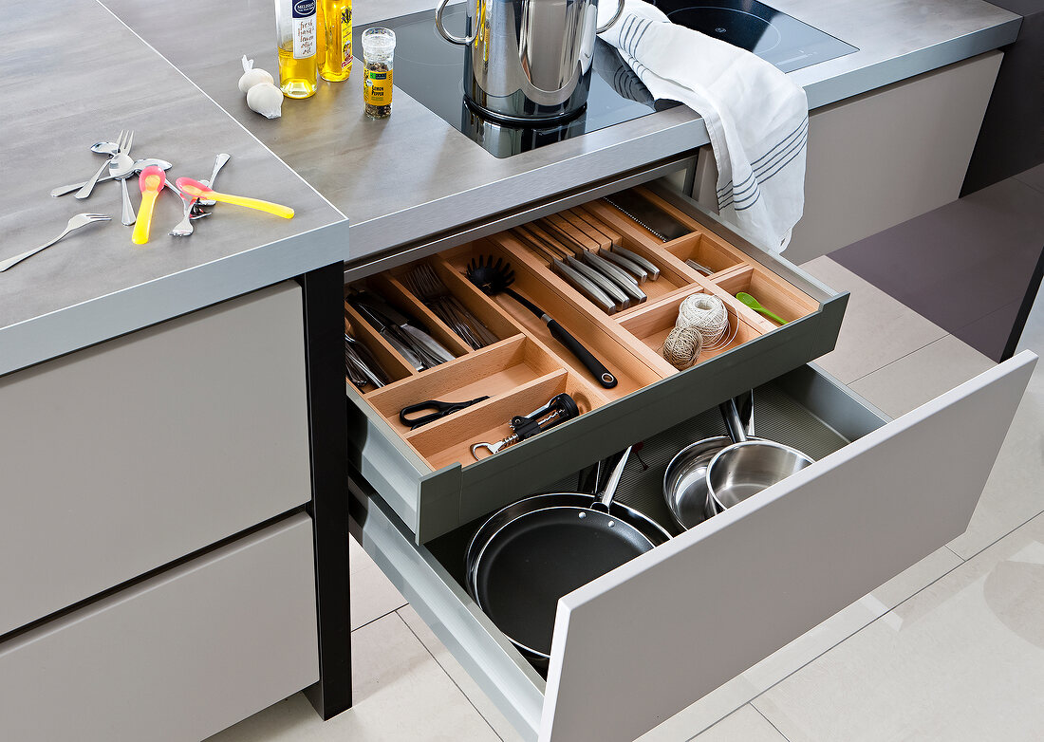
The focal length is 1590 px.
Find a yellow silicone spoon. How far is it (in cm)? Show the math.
Location: (232, 199)
Opposite edges: (175, 181), (292, 214)
Size in pixels = sqrt((292 - 175)^2 + (214 - 181)^2) = 122 px
Actual size: about 15.2 cm
Depth = focal length * actual size / size in pixels = 1590 * 15.2 / 122 = 198.1 cm
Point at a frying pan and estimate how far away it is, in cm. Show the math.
Location: (551, 556)
Opposite edges: (480, 606), (626, 506)
Size in pixels = sqrt((626 - 480)^2 + (606 - 506)^2) = 177 px
Actual size: about 26.5 cm
Depth = focal length * actual size / size in pixels = 1590 * 26.5 / 177 = 238.1 cm
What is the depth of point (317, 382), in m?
2.12
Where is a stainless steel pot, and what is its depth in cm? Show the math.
Location: (748, 464)
Opposite edges: (707, 484), (789, 446)
Size in pixels = sqrt((789 - 707)^2 + (484 - 446)^2) = 90 px
Actual size: about 13.8 cm
Depth = focal length * actual size / size in pixels = 1590 * 13.8 / 90 = 243.8 cm
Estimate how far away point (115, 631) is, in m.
2.18
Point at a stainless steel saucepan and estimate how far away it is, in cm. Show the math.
Location: (729, 470)
Opposite edges: (665, 501), (775, 441)
Size in pixels = sqrt((775 - 665)^2 + (501 - 441)^2) = 125 px
Actual size: about 19.3 cm
Depth = focal length * actual size / size in pixels = 1590 * 19.3 / 125 = 245.5 cm
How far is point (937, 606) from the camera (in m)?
3.02
